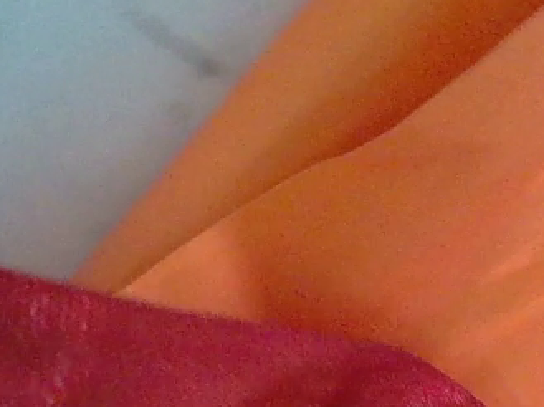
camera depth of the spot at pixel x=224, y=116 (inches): 3.2
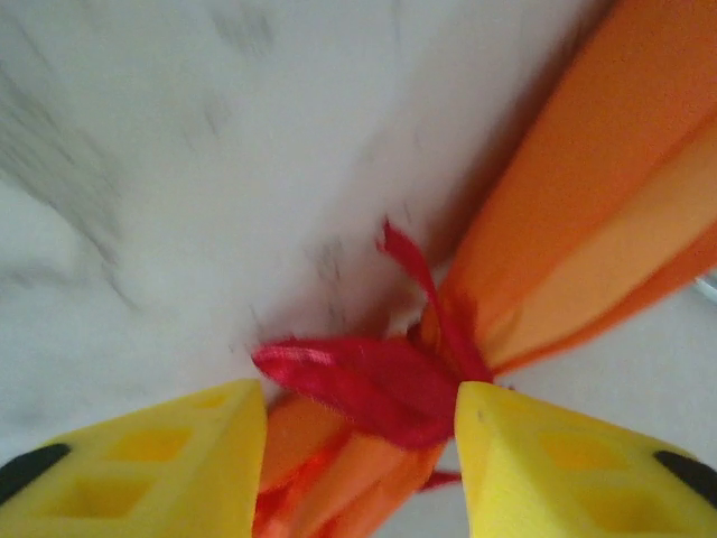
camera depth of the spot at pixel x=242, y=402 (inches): 3.1
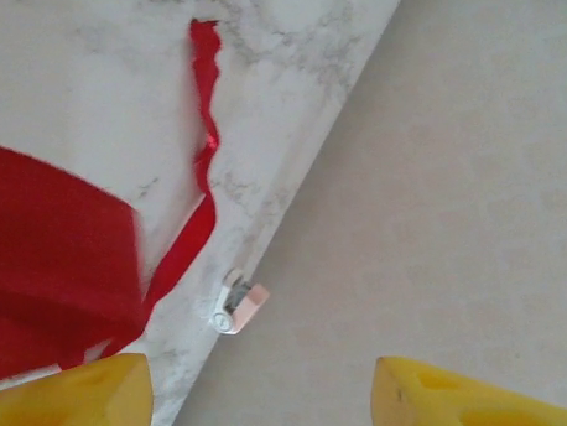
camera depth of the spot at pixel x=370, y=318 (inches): 21.7
